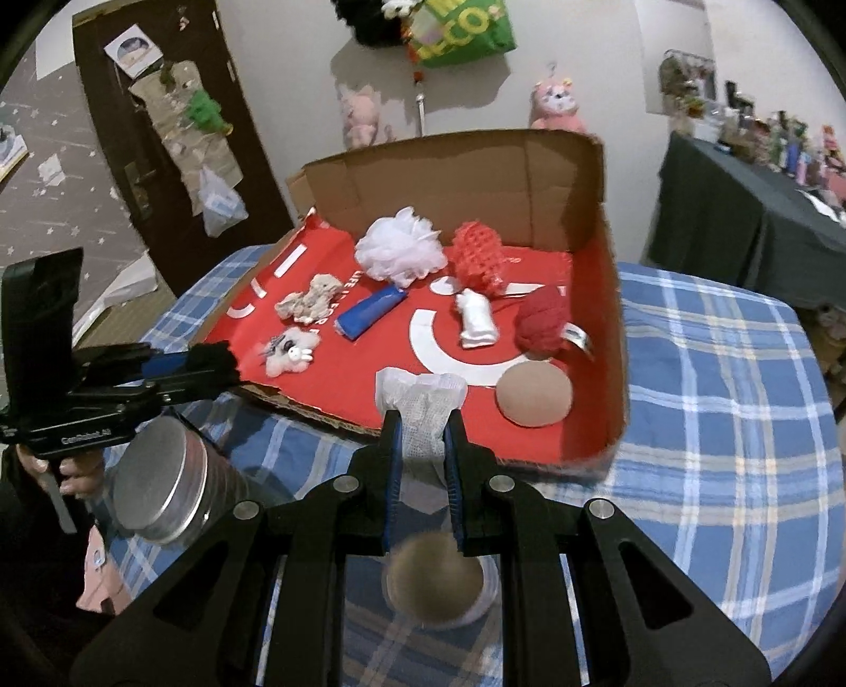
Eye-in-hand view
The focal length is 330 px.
Query: Width of the white pouf at (x=399, y=247) please. In cm, please.
Result: Approx. 8.8 cm
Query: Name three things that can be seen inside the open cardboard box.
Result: White pouf, blue roll, round beige disc
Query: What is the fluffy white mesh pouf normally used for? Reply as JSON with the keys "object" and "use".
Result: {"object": "white mesh pouf", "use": "lathering soap and washing the body"}
Query: depth of the round tan-topped container at (x=438, y=582)
In cm, please.
Result: Approx. 9.1 cm
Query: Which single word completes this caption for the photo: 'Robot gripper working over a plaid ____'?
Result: Tablecloth
Query: Where along the depth axis is the dark red ball at (x=544, y=320), counting from the camera? In cm, please.
Result: Approx. 22.8 cm
Query: i need the depth for the blue roll at (x=370, y=312)
In cm, please.
Result: Approx. 30.5 cm
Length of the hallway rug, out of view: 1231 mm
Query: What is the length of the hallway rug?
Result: The hallway rug is 1231 mm long.
